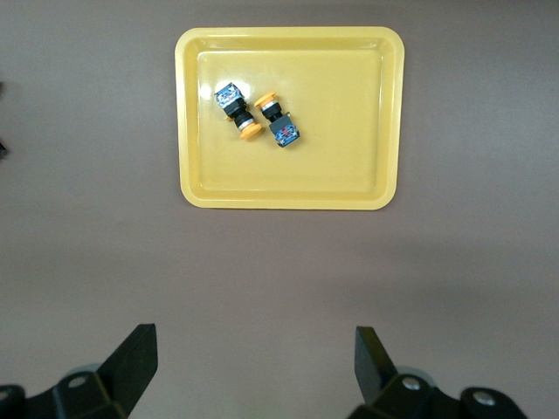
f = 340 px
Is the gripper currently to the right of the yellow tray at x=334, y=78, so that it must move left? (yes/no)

No

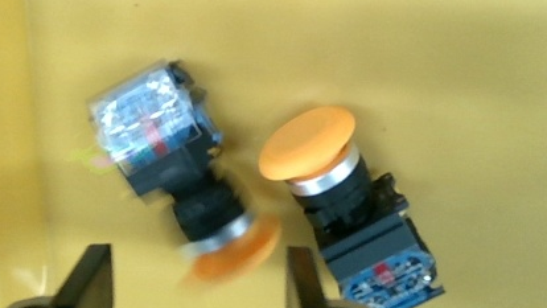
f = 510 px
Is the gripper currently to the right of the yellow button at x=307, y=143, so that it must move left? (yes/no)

No

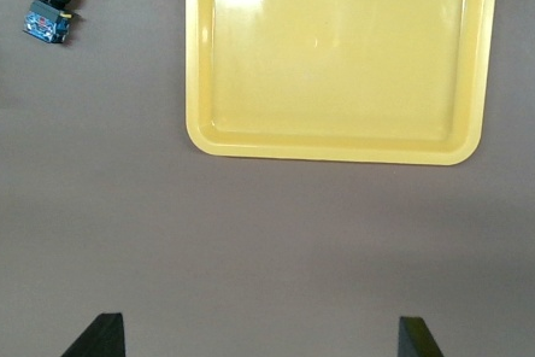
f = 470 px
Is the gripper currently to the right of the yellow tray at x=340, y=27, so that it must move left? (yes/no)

No

